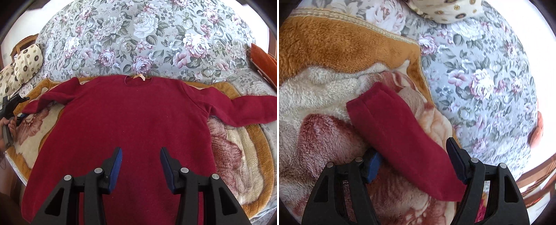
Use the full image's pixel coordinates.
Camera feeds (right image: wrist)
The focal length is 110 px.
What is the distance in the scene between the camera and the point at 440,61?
0.319 m

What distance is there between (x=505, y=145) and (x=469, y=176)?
60.1 centimetres

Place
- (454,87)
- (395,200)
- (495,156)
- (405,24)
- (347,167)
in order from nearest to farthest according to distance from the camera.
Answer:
(347,167), (395,200), (405,24), (454,87), (495,156)

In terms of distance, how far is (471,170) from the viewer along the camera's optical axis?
0.067m

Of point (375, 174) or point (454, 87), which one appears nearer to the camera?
point (375, 174)

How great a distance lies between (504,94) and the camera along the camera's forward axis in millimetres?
345

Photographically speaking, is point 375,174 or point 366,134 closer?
point 375,174

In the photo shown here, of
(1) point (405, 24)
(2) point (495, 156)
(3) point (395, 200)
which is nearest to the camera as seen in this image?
(3) point (395, 200)

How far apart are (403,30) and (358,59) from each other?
0.463 feet

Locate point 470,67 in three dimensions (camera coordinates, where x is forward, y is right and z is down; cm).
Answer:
(32.4, 19.4, -16.3)

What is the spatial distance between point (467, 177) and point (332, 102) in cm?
13.3

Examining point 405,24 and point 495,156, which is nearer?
point 405,24

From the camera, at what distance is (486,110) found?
36.8cm

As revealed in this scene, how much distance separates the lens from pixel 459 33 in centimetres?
28.1

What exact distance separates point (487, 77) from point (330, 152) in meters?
0.476

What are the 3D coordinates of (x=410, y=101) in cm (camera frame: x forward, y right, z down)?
(19.3, -1.1, -2.1)

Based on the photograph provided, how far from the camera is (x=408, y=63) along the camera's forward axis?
256 millimetres

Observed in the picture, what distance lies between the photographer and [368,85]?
130 millimetres

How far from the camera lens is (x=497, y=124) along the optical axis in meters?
0.386

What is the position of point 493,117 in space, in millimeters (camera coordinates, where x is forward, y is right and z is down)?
(378, 338, 19)

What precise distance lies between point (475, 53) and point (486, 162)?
52.5 cm

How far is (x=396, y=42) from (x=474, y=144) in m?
0.465

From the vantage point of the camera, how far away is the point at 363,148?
0.301 feet
